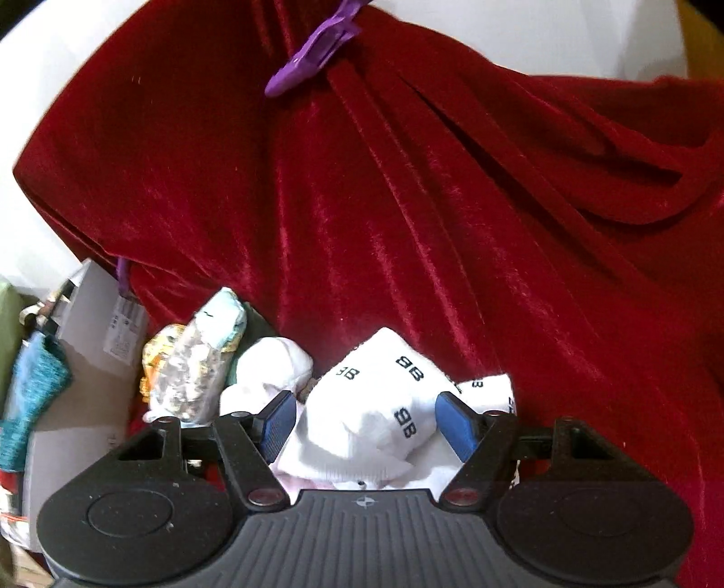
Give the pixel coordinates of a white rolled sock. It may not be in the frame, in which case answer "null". x=375, y=412
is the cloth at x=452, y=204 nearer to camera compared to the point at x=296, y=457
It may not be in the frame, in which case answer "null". No
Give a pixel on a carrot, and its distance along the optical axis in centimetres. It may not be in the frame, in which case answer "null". null
